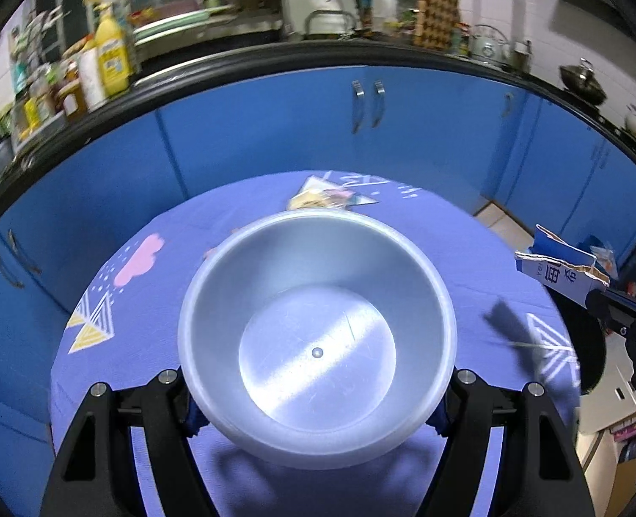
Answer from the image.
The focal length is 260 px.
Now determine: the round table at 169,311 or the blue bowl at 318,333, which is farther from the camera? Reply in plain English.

The round table is more distant.

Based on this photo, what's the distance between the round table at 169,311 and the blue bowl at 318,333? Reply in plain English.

I get 0.186 m.

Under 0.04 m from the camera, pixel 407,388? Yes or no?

No.

